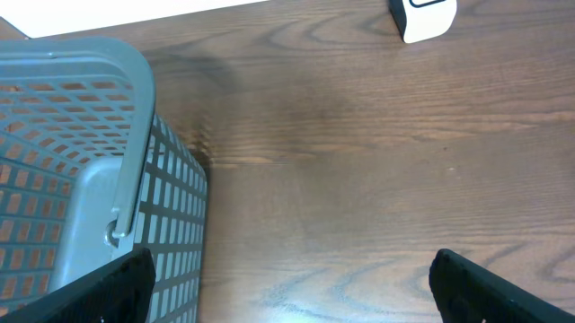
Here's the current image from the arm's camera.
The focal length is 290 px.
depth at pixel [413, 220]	45.8 centimeters
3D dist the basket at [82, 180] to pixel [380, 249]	50.5 centimeters
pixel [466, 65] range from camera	52.2 centimeters
